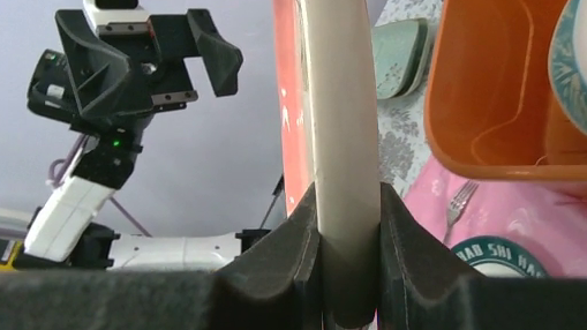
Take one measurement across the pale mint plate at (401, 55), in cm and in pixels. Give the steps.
Real size ~ 12.1 cm
Edges: (402, 20), (409, 93)
Size in pixels = sqrt((409 - 402)**2 + (93 - 20)**2) = 73 px
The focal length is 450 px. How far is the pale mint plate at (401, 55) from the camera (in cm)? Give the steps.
Distance = focal length * real size / size in pixels = 450 * 12.1 / 73 = 74.6 cm
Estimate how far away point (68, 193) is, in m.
0.554
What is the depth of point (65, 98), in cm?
46.4
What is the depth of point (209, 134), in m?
0.965
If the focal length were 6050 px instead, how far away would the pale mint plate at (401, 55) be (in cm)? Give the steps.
Distance = focal length * real size / size in pixels = 6050 * 12.1 / 73 = 1002.8 cm
